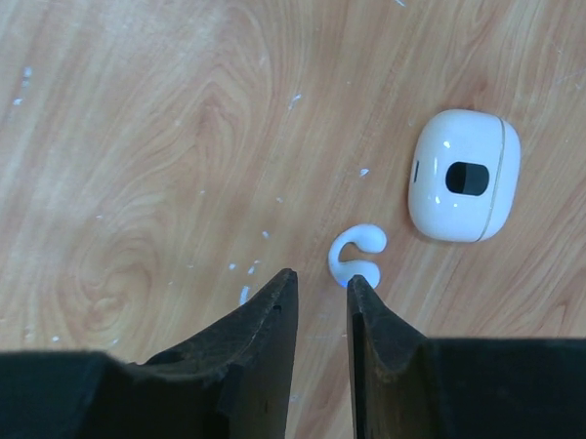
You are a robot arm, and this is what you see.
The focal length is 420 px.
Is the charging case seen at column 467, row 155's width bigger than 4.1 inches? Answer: no
